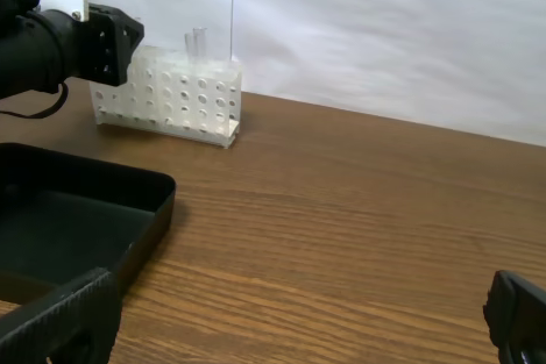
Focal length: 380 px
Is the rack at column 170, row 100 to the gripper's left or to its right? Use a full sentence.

To line up with the rack at column 170, row 100, the gripper must shift left.

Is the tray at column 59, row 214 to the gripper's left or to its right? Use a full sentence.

To line up with the tray at column 59, row 214, the gripper must shift left.

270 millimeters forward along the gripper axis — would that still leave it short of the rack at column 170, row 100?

Yes.

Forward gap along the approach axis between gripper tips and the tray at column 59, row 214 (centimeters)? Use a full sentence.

The axial distance from the jaws to the tray at column 59, row 214 is 21.3 centimeters.

